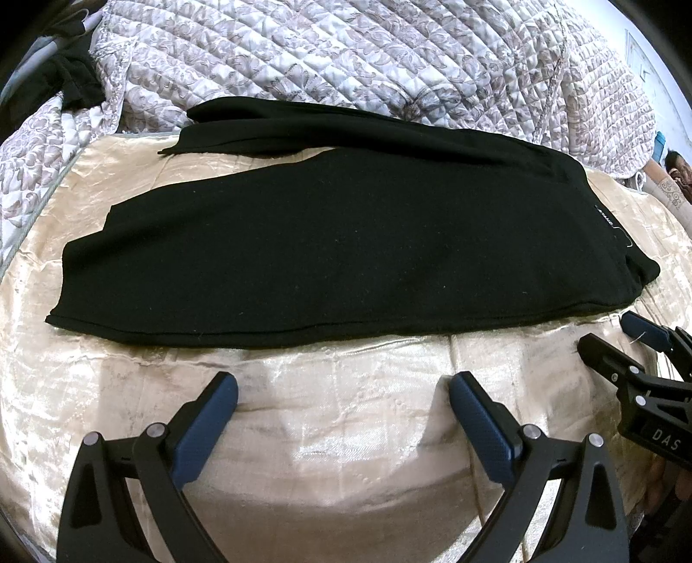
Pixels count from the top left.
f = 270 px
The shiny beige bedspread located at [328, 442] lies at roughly 9.1 cm from the camera.
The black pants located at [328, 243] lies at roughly 14.7 cm from the camera.
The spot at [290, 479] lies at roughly 8.1 cm from the camera.
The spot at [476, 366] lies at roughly 10.8 cm from the camera.
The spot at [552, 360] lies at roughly 10.6 cm from the camera.
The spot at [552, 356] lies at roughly 10.7 cm from the camera.
